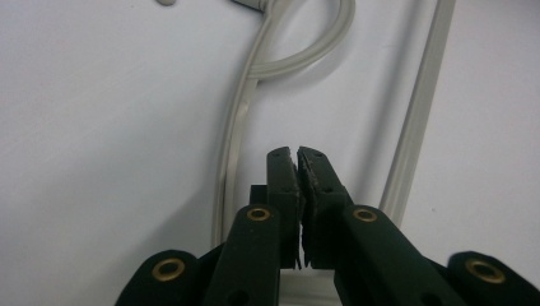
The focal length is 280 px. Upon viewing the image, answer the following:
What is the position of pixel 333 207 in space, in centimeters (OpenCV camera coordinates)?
(1.7, 1.5, 7.5)

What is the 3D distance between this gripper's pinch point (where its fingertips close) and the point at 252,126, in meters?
0.048

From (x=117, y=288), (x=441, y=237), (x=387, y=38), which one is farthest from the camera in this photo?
(x=387, y=38)

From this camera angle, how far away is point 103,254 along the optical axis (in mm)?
119

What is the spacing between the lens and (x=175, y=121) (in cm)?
14.7

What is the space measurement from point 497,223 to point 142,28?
0.233 m

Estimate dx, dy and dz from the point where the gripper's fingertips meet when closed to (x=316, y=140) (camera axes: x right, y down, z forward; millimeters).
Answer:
(16, -14, 41)

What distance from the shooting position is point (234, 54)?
16.9 cm

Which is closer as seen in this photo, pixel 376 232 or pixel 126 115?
pixel 376 232

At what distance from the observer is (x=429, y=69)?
0.614 feet

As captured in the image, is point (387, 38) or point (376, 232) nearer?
point (376, 232)

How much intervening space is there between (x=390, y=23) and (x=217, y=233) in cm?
18.9

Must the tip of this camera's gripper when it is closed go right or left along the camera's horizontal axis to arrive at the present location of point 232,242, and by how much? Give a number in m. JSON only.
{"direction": "left", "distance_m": 0.018}

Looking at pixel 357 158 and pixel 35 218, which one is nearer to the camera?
pixel 35 218

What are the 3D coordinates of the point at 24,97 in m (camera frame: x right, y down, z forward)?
(-0.126, -0.029, 0.141)

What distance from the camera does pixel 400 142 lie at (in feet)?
0.532

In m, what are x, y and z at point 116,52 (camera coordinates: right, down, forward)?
(-0.089, -0.058, 0.158)

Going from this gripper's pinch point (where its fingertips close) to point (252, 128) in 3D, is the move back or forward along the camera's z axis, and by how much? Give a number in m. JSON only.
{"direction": "forward", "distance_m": 0.038}

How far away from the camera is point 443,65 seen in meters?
0.192

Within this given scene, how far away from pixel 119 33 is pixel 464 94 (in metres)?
0.223

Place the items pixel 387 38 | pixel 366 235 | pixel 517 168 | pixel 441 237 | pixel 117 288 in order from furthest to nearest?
1. pixel 387 38
2. pixel 517 168
3. pixel 441 237
4. pixel 117 288
5. pixel 366 235

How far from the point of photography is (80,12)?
0.166 metres

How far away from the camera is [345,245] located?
0.215ft

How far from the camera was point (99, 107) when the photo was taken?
0.144 metres

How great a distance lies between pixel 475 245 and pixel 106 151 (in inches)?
7.68

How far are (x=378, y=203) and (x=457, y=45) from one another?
144 mm

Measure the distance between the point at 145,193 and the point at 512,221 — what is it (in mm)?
195
